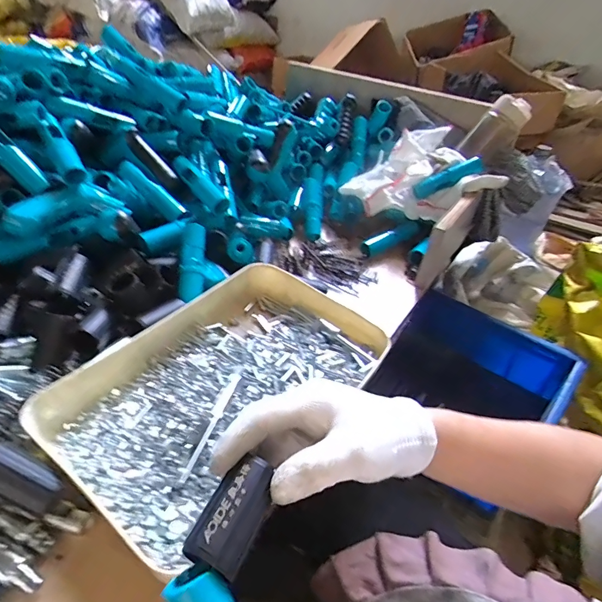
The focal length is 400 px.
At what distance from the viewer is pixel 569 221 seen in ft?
5.967

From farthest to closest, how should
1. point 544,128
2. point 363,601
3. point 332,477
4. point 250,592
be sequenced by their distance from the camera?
point 544,128
point 250,592
point 363,601
point 332,477

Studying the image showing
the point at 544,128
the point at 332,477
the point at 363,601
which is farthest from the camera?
the point at 544,128

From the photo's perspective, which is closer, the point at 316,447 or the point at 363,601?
the point at 316,447

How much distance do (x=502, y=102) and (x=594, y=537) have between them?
2.233ft

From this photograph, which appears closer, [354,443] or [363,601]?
[354,443]

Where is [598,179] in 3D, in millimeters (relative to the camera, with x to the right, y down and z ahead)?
(1433, -584, 1905)

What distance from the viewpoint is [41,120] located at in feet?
1.691

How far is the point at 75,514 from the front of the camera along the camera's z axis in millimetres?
322

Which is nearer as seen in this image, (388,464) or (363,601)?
(388,464)

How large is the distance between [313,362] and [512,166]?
577 mm

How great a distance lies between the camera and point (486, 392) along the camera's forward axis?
82.0cm

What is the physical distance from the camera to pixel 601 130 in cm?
178.5

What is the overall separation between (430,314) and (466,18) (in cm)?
185.9

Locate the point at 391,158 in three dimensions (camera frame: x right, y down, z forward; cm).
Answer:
(17.3, -27.5, 76.0)

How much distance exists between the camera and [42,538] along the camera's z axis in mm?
313

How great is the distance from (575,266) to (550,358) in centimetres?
17.2

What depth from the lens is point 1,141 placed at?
19.07 inches

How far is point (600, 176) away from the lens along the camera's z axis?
6.241 feet

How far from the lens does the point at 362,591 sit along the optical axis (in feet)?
1.493

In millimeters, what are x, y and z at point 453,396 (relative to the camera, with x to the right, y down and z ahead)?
(322, 202, 836)

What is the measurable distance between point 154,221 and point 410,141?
18.71 inches

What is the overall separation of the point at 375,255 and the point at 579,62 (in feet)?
6.702
